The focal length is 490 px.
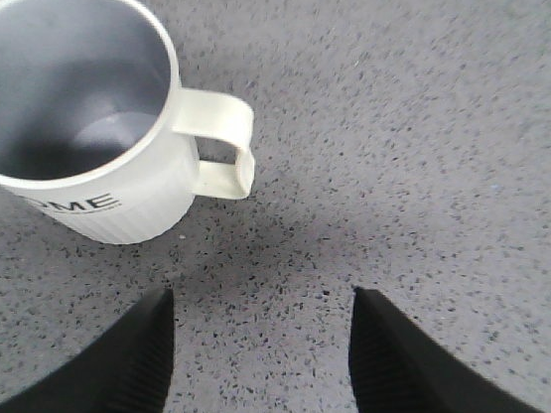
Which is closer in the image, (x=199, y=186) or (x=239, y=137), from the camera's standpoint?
(x=239, y=137)

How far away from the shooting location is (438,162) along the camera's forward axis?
0.875 ft

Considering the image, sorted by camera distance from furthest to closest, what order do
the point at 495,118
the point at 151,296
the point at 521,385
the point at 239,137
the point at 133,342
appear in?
the point at 495,118 → the point at 521,385 → the point at 239,137 → the point at 151,296 → the point at 133,342

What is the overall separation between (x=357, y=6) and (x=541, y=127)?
4.93 inches

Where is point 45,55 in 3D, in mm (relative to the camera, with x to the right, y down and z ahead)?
(-97, -63, 204)

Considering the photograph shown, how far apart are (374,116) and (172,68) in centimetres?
14.0

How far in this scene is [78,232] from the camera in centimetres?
22.8

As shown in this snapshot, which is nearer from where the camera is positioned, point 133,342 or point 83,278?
point 133,342

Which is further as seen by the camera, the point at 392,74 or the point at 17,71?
the point at 392,74

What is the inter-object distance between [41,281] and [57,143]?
70 mm

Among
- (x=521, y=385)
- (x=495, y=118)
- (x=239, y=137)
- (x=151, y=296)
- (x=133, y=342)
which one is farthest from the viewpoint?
(x=495, y=118)

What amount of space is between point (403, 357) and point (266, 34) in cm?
24.3

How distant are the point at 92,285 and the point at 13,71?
105mm

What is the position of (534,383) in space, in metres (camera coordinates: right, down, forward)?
(0.121, 0.083, 0.233)

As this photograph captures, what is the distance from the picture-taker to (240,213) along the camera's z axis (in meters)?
0.255

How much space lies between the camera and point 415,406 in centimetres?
7.9

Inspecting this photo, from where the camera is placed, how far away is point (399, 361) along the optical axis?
0.087m

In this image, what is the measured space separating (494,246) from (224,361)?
14.7 cm

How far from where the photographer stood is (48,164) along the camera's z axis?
24.0cm

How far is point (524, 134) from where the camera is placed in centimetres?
27.3

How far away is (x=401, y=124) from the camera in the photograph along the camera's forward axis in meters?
0.273

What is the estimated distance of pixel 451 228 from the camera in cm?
25.5

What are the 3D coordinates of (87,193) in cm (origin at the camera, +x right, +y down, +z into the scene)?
(-6.4, -0.5, 16.5)
